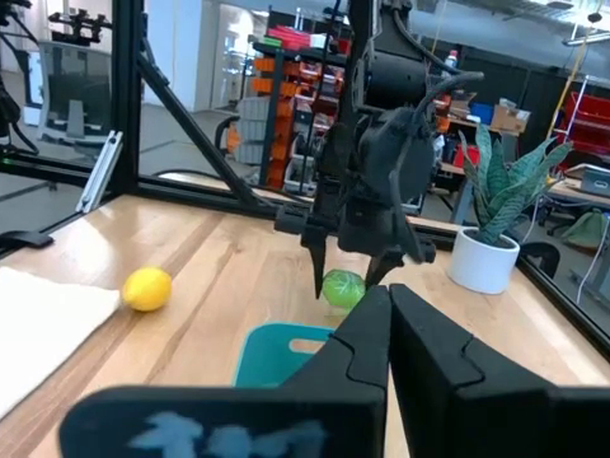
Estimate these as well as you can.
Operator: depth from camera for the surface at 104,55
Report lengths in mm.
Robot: 2606mm
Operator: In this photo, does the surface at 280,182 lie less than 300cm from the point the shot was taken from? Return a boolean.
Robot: True
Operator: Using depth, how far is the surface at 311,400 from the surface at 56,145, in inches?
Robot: 115.8in
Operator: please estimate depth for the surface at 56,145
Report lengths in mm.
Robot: 2546mm
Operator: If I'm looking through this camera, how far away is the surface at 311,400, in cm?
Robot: 3.5cm
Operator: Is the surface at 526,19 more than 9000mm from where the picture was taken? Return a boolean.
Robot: False
